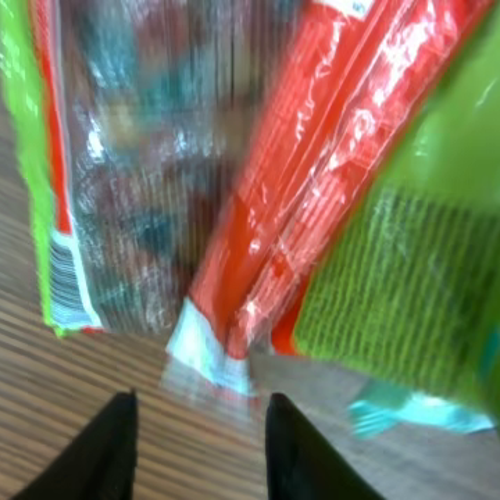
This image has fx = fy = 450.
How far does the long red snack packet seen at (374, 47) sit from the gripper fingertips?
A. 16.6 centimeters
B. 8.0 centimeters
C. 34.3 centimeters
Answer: B.
